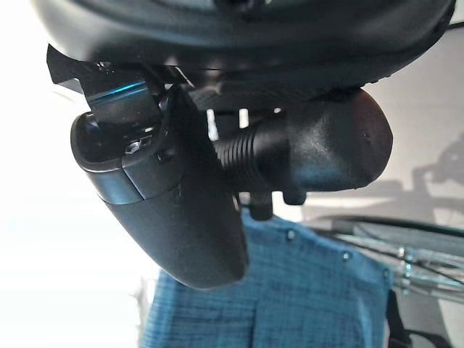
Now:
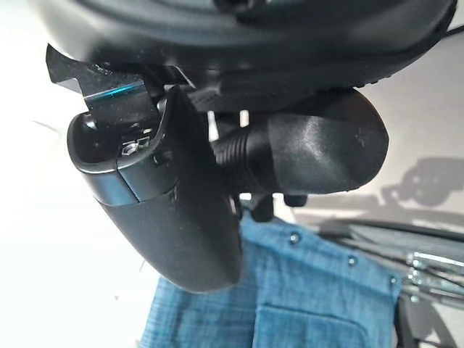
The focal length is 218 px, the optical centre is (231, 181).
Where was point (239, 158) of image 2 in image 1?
moved
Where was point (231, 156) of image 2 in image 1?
moved
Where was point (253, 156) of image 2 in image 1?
moved
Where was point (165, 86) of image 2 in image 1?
on the gripper
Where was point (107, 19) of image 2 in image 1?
on the gripper
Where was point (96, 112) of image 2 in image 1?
on the gripper
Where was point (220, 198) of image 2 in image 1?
on the gripper
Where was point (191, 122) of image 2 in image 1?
on the gripper
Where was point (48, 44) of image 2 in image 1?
on the gripper
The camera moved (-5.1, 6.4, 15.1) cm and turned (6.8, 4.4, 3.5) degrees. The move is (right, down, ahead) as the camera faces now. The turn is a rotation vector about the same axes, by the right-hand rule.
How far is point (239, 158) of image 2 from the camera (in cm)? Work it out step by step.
Match in image 1: it moved, so can't triangulate
Estimated depth: about 9.5 cm
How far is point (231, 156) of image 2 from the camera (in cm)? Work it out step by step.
Match in image 1: it moved, so can't triangulate
Estimated depth: about 9.7 cm
